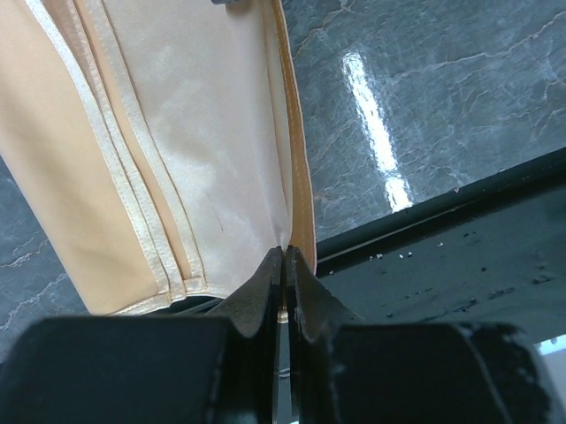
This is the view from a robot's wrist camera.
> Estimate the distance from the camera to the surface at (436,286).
9.0 inches.
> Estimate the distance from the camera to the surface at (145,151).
7.5 inches.
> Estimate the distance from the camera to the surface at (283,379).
10.0 inches.
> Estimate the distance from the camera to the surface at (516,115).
7.5 inches.
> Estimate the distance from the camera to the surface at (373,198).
8.2 inches.
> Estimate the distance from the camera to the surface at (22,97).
6.9 inches.
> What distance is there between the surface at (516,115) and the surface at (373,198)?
3.5 inches.
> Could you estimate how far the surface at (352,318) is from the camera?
3.1 inches.
